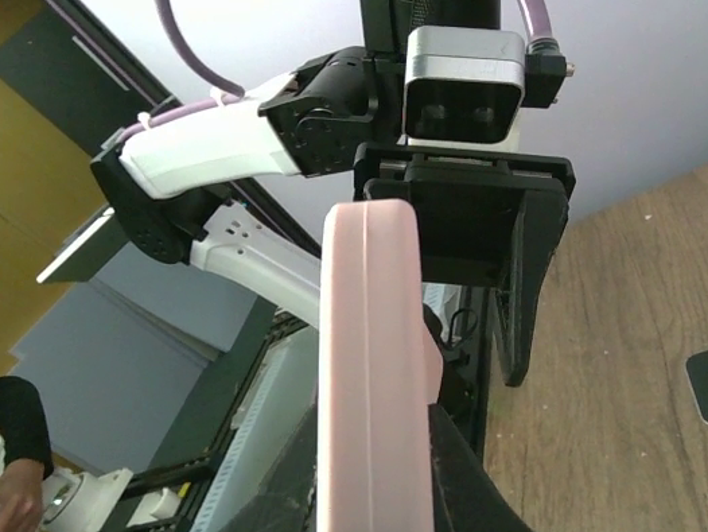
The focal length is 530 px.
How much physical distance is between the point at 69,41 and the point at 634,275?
0.899 m

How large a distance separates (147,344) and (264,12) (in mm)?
3147

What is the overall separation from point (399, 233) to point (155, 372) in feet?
12.001

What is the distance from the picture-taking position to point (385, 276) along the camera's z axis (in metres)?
0.065

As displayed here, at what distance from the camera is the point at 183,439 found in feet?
10.091

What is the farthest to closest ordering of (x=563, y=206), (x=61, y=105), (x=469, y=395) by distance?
(x=61, y=105)
(x=469, y=395)
(x=563, y=206)

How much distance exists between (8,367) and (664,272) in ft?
11.121

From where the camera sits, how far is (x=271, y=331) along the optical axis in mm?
1147

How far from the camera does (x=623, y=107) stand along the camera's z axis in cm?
63.2

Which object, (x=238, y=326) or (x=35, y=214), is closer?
(x=35, y=214)

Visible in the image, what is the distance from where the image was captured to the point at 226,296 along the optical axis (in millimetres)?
3643

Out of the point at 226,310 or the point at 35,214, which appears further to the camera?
the point at 226,310

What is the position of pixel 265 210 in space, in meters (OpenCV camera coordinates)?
(-0.139, -0.088, 0.840)

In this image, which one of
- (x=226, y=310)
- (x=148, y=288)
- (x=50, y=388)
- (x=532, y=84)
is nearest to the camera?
(x=532, y=84)

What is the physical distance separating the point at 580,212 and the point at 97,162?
0.618m

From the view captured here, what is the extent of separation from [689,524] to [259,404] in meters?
0.707

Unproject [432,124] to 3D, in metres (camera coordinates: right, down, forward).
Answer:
(0.033, -0.059, 0.216)

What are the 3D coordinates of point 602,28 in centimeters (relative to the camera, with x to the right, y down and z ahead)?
(28.7, -27.4, 58.2)

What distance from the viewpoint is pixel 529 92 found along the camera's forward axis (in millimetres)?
193

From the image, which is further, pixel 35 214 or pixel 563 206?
pixel 35 214

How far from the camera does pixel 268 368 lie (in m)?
1.016

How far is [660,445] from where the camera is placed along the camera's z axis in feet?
1.336

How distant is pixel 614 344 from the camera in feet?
1.654
